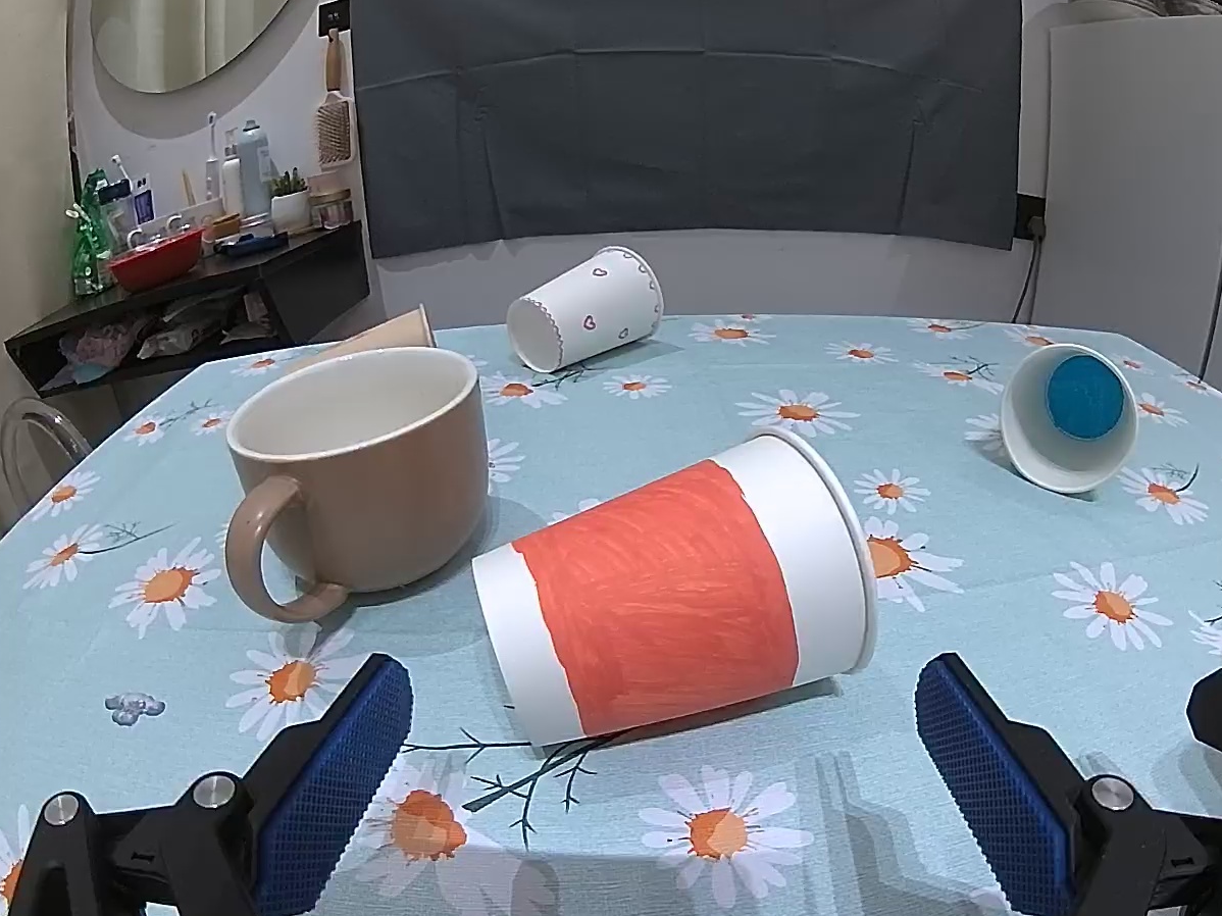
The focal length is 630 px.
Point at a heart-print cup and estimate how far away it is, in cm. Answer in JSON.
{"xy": [587, 310], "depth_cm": 39.4}
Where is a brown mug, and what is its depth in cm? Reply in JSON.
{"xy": [367, 473], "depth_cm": 17.6}
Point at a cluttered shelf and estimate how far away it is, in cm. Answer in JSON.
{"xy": [184, 269], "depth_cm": 70.8}
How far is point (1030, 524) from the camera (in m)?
0.250
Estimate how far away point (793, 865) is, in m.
0.129
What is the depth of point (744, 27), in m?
0.797
